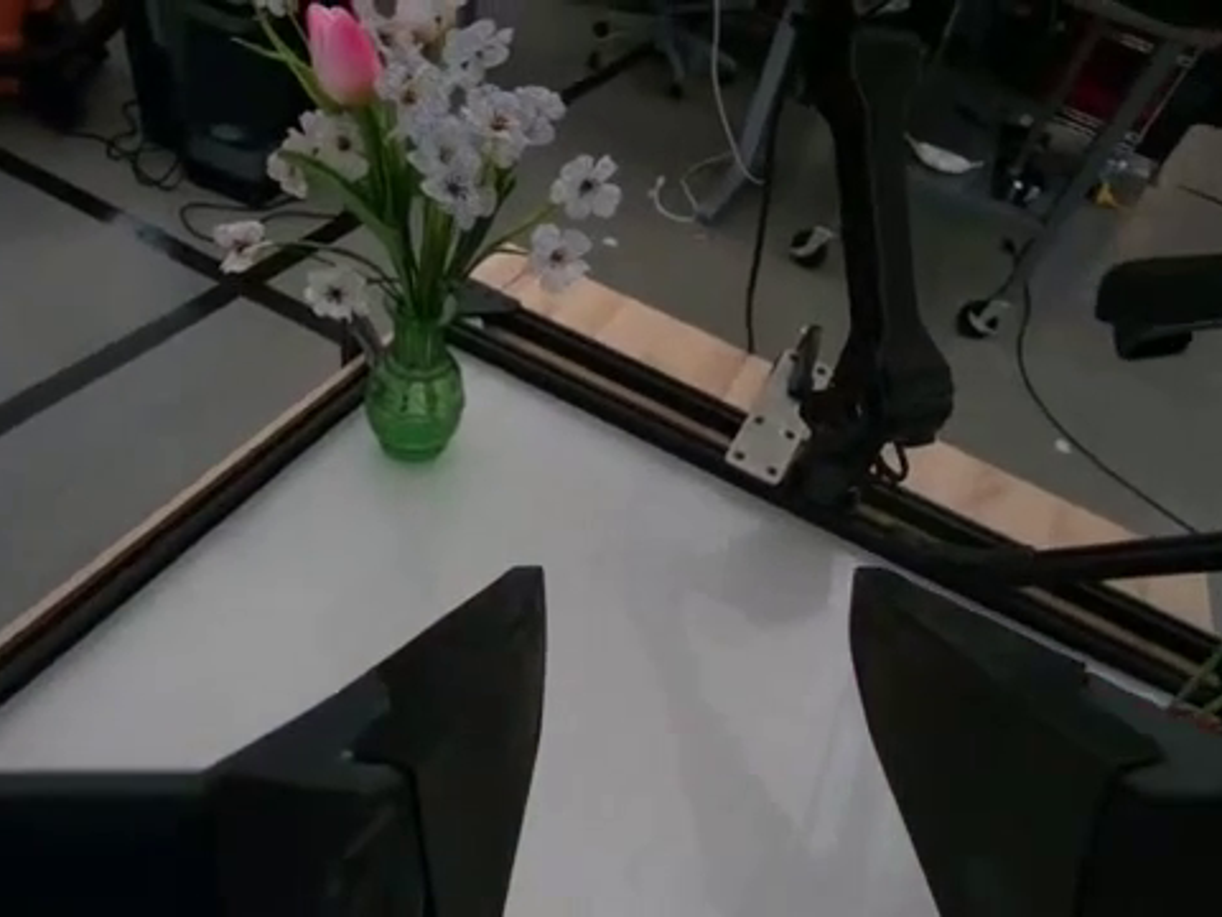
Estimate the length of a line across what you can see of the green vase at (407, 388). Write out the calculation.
Real span ≈ 7.0 cm
Edges: (369, 381), (464, 400)
Span in the image = √((464 - 369)² + (400 - 381)²) = 97 px
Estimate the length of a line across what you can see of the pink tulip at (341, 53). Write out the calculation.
Real span ≈ 3.4 cm
Edges: (311, 60), (376, 47)
Span in the image = √((376 - 311)² + (60 - 47)²) = 66 px
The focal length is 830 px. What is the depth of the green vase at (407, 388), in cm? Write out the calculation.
Depth = focal length · real span / span in the image = 830 · 7.0 / 97 = 59.9 cm
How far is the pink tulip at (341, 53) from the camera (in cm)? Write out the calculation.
Depth = focal length · real span / span in the image = 830 · 3.4 / 66 = 42.8 cm
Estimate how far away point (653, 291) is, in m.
2.43
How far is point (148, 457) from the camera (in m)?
1.63
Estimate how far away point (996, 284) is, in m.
2.94
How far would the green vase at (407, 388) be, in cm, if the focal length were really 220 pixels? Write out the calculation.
Depth = focal length · real span / span in the image = 220 · 7.0 / 97 = 15.9 cm
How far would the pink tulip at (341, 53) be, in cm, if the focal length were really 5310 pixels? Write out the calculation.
Depth = focal length · real span / span in the image = 5310 · 3.4 / 66 = 273.5 cm
